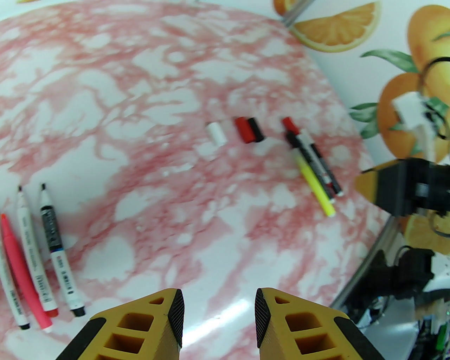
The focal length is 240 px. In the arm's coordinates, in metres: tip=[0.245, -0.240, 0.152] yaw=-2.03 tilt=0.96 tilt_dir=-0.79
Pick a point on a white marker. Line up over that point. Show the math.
White marker: at (60, 260)
Where the gripper would land: (143, 282)
Error right in the image ≈ -0.085 m
Error up in the image ≈ 0.009 m
Image right, in the arm's axes = (cos(yaw), sin(yaw)) = (cos(-2.03), sin(-2.03)) = (-0.443, -0.896)
Image up, in the arm's axes = (-sin(yaw), cos(yaw)) = (0.896, -0.443)
Move = error right × image right + error up × image up = -0.085 × (-0.443, -0.896) + 0.009 × (0.896, -0.443) = (0.046, 0.072) m
Goal = tip + move = (0.245, -0.240) + (0.046, 0.072) = (0.291, -0.168) m
Distance to move = √(0.046² + 0.072²) = 0.085 m
Lined up before the move (within 0.02 m)? 0.085 ≥ 0.02, so no
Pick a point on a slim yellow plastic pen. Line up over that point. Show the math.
Slim yellow plastic pen: at (305, 169)
Where the gripper would land: (143, 282)
Error right in the image ≈ 0.240 m
Error up in the image ≈ 0.170 m
Image right, in the arm's axes = (cos(yaw), sin(yaw)) = (cos(-2.03), sin(-2.03)) = (-0.443, -0.896)
Image up, in the arm's axes = (-sin(yaw), cos(yaw)) = (0.896, -0.443)
Move = error right × image right + error up × image up = 0.240 × (-0.443, -0.896) + 0.170 × (0.896, -0.443) = (0.046, -0.290) m
Goal = tip + move = (0.245, -0.240) + (0.046, -0.290) = (0.291, -0.530) m
Distance to move = √(0.046² + (-0.290)²) = 0.294 m
Lined up before the move (within 0.02 m)? 0.294 ≥ 0.02, so no
